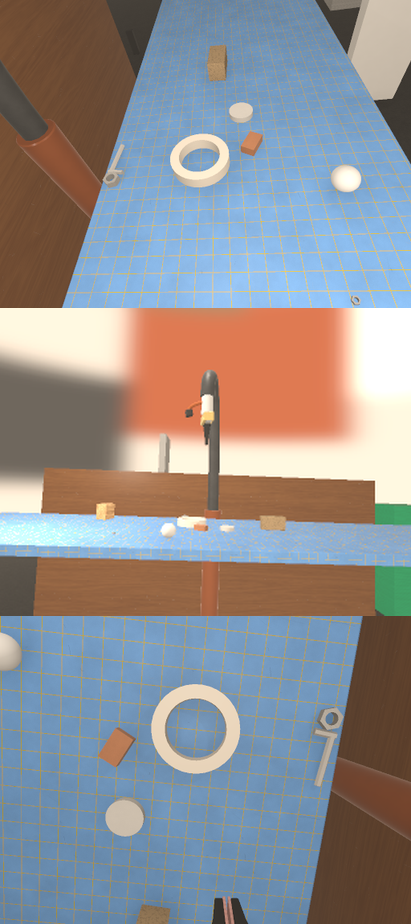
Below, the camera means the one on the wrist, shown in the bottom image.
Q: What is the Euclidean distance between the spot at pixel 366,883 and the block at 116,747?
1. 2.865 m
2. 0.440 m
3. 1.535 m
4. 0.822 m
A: 4
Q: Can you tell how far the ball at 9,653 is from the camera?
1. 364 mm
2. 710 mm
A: 1
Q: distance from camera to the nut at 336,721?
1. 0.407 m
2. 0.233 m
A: 1
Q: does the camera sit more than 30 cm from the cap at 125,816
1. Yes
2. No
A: 1
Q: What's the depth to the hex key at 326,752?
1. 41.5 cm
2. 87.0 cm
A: 1
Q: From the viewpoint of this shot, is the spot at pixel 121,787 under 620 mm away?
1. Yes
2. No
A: 1
